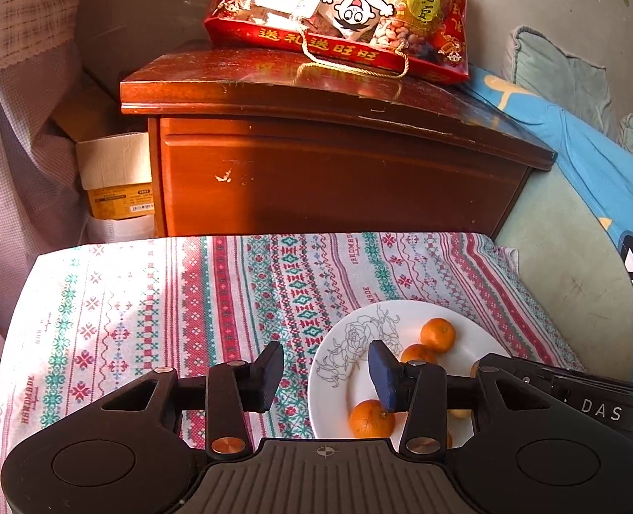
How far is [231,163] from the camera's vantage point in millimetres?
294

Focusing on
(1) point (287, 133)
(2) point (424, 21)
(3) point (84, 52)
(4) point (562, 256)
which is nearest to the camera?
(1) point (287, 133)

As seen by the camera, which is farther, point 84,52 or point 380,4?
point 84,52

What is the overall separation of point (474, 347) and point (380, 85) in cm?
28.6

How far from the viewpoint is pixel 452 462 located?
0.052 metres

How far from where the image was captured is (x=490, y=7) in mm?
506

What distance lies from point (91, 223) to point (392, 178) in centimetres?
44.3

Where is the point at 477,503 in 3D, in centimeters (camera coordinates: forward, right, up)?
(3.9, 2.7, -4.1)

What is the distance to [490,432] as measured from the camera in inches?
2.27

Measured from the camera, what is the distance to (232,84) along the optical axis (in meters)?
0.231

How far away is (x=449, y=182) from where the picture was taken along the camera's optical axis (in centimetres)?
35.5

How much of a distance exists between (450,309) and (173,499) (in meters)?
0.331

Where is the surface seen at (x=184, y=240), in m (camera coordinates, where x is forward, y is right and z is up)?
(0.301, -0.126, 0.016)

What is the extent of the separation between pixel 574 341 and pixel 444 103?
13.02 inches

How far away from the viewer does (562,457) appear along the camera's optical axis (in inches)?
1.72

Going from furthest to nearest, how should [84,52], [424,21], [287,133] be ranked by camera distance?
[84,52]
[424,21]
[287,133]

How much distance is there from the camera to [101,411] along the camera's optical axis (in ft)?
0.206

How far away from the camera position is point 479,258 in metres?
0.403

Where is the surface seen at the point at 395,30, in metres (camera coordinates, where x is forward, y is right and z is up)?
(0.384, 0.109, 0.325)

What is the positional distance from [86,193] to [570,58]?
1074 millimetres

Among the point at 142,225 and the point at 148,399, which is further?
the point at 142,225

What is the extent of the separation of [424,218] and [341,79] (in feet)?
0.628
